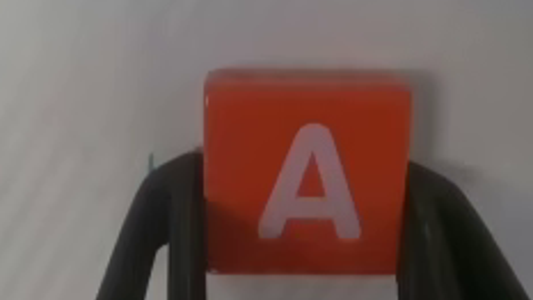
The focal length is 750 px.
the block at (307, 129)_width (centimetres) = 3
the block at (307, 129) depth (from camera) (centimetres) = 11
